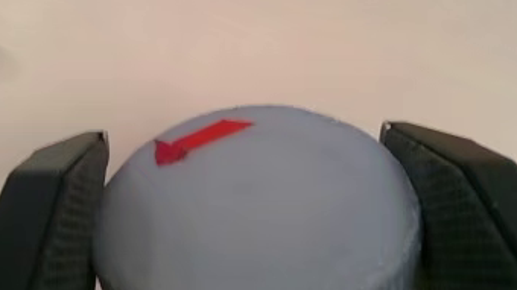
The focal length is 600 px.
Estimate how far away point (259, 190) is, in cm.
8.4
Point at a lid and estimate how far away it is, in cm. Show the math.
Position in the image: (256, 236)
Endpoints: (93, 243), (420, 243)
Span in pixels = 420 − 93 = 327 px
Physical span ≈ 4.4 cm
Depth = focal length × physical span / span in pixels = 600 × 4.4 / 327 = 8.1 cm
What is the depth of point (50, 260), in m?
0.065
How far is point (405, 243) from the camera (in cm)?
7.7
